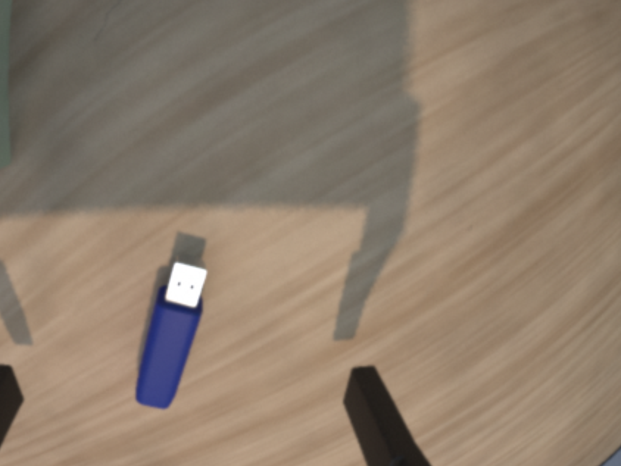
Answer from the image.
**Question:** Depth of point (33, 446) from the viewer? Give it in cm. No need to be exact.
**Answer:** 11 cm

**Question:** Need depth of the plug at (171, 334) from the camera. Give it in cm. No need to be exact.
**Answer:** 9 cm

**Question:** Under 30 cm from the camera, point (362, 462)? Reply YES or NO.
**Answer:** YES

